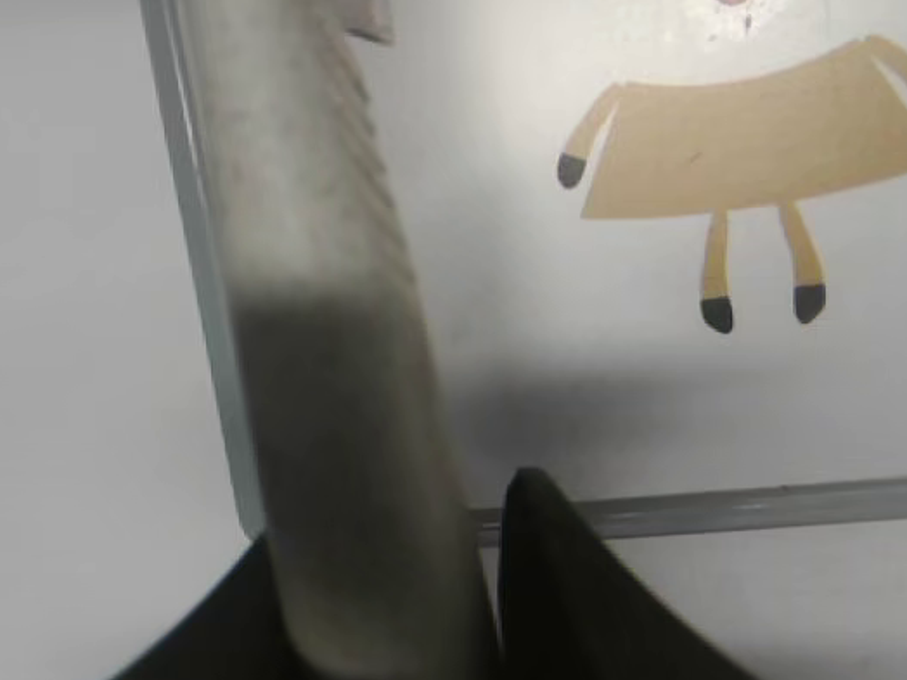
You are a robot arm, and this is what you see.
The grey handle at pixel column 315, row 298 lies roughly 57mm from the fingertips.
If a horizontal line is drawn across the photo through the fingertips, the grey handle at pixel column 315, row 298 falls above it.
